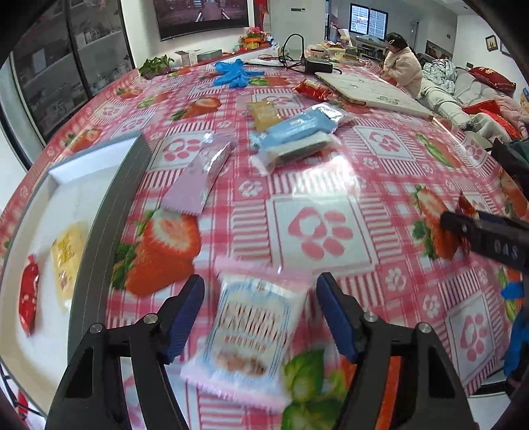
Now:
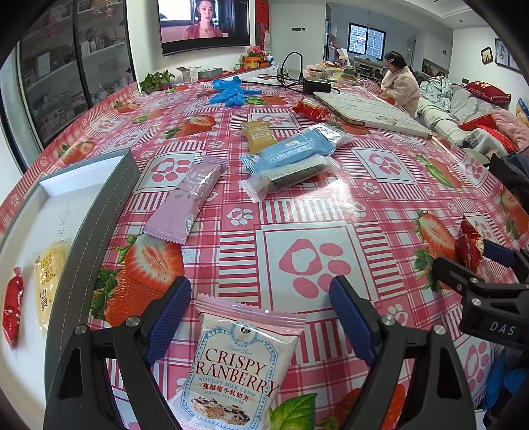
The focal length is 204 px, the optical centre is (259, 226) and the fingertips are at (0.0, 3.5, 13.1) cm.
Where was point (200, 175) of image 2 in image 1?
[212, 152]
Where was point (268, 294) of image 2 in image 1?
[279, 255]
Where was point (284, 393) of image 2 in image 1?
[295, 346]
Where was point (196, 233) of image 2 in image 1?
[211, 204]
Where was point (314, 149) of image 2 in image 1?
[317, 127]
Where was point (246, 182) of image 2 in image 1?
[255, 157]
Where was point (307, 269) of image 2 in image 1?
[313, 233]
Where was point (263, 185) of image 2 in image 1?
[271, 160]
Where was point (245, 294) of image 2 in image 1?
[258, 256]
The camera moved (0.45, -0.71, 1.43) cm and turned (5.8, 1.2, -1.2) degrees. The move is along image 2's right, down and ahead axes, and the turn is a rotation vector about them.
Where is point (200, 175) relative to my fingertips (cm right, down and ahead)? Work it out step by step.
Match in image 1: (212, 152)
Lens distortion: small
Without the rotation = (212, 152) rotated by (-5.8, -1.2, 1.2) degrees = (210, 173)
Parallax in x = 210 - 200 = 10 px
Pixels from centre = 210 - 259 = -49 px
Depth = (focal length * move right - pixels from centre * move ahead) / parallax = (204 * 0.45 - (-49) * 1.43) / 10 = (91.8 - (-70.07)) / 10 = 161.87 / 10 = 16.2 cm
Right of the camera ~ -5.0 cm
Down from the camera ~ -4.3 cm
Offset = (right, down, depth) - fingertips = (-5.0, -4.3, 16.2) - (0.0, 3.5, 13.1) = (-5.0, -7.8, 3.1) cm
Between the fingers? no
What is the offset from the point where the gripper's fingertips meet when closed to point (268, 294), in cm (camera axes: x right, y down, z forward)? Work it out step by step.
Match in image 1: (279, 255)
Lens distortion: too large to triangulate
Depth ~ 11.5 cm
Right of the camera ~ 0.5 cm
Down from the camera ~ 4.0 cm
Offset = (right, down, depth) - fingertips = (0.5, 4.0, 11.5) - (0.0, 3.5, 13.1) = (0.5, 0.5, -1.6) cm
Between the fingers? yes
